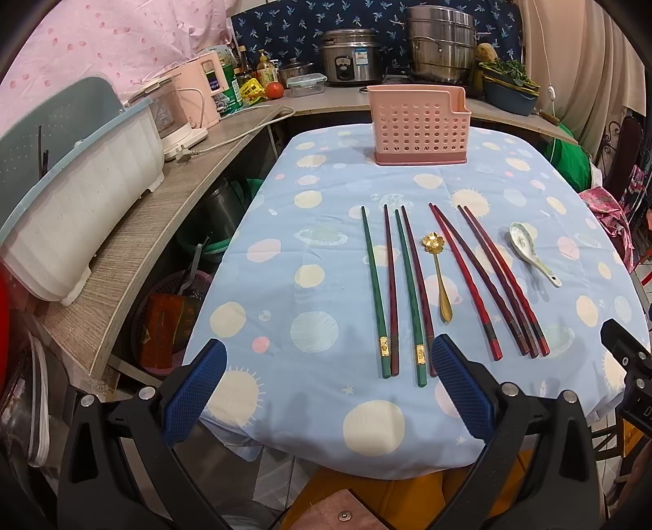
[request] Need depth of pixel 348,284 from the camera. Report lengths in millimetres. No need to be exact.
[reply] 276 mm
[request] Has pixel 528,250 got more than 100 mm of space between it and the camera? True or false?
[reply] true
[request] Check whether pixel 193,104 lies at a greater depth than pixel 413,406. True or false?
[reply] true
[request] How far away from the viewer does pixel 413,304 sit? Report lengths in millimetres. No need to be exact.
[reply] 243 mm
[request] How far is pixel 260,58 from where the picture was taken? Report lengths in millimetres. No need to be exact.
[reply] 812 mm
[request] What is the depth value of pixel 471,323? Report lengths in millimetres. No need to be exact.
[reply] 219 mm
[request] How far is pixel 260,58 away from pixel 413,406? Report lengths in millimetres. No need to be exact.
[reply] 1278 mm
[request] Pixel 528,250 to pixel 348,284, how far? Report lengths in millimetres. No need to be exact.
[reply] 249 mm
